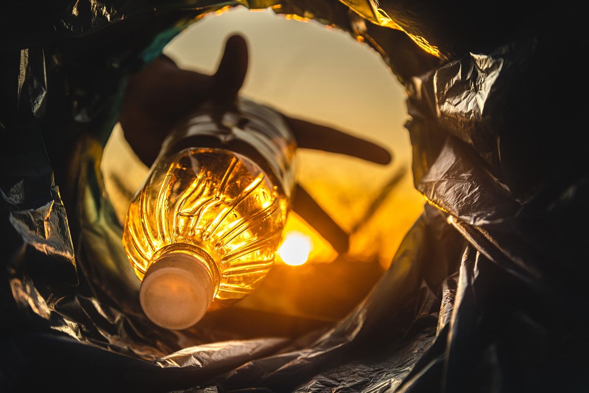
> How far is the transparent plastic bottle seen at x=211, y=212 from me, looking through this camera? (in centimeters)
21.3
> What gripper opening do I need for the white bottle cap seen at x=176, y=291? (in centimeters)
2.8
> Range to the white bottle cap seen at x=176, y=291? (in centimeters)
16.4
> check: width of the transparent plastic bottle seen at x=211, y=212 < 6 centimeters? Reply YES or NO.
NO
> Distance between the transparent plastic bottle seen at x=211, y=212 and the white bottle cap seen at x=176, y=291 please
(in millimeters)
56
